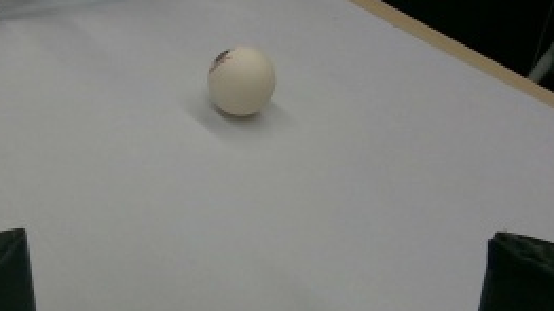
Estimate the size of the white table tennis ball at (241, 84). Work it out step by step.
Actual size ≈ 3.7 cm
Edges: (241, 47), (241, 115)
Apparent size = 115 - 47 = 68 px
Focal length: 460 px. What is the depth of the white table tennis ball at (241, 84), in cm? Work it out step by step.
Distance from the camera = focal length * actual size / apparent size = 460 * 3.7 / 68 = 25.0 cm
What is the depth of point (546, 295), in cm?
7.5
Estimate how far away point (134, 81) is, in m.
0.287
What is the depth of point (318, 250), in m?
0.217
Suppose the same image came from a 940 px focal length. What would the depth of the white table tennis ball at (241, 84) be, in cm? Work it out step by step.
Distance from the camera = focal length * actual size / apparent size = 940 * 3.7 / 68 = 51.1 cm
